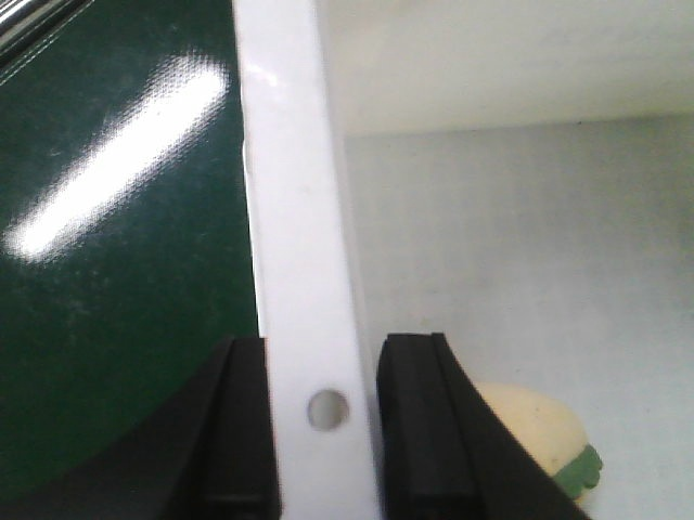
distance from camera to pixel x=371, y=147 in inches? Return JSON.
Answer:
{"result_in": 12.8}
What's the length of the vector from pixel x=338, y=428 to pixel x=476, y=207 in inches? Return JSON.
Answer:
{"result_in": 10.3}
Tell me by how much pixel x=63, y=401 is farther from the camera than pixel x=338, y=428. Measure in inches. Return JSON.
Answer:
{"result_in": 8.0}
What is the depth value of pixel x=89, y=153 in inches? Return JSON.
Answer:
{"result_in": 12.6}
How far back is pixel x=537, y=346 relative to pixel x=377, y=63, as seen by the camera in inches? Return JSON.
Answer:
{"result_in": 3.1}
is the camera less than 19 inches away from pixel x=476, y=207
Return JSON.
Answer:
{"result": true}
